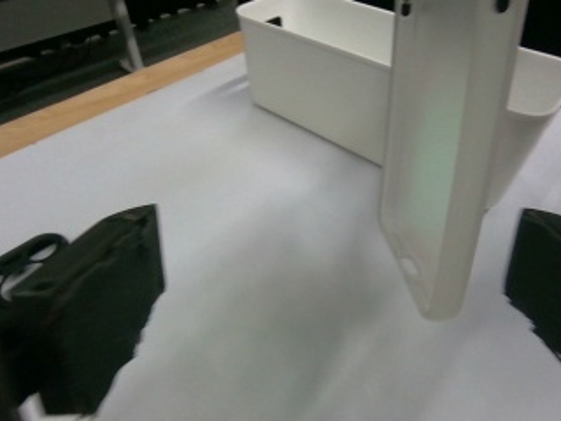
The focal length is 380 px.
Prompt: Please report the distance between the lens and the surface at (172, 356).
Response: I'd estimate 0.22 m.

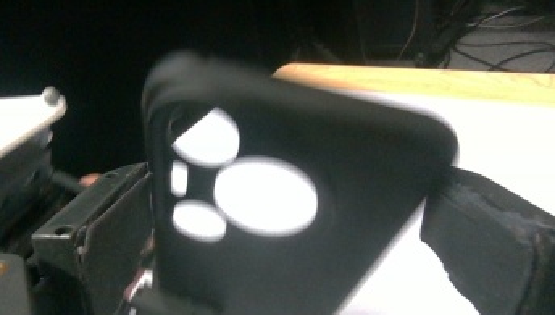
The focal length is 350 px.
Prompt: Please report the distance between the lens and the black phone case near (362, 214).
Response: I'd estimate 0.10 m.

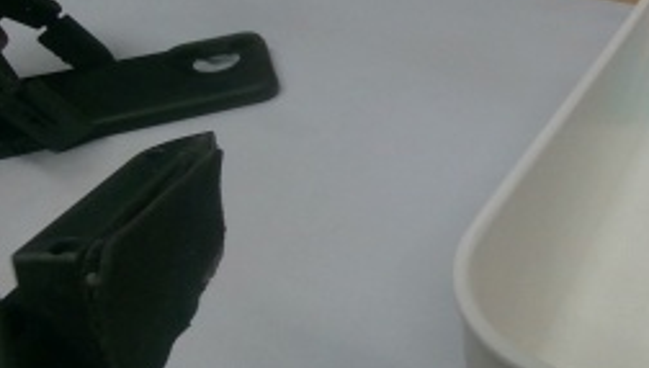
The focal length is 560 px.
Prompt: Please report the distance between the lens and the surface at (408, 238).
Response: I'd estimate 0.24 m.

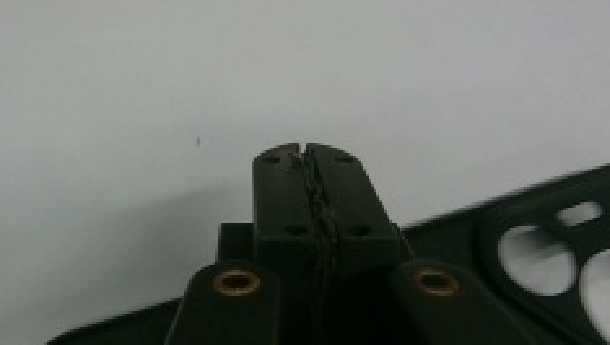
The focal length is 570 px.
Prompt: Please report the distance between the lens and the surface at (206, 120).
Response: I'd estimate 0.15 m.

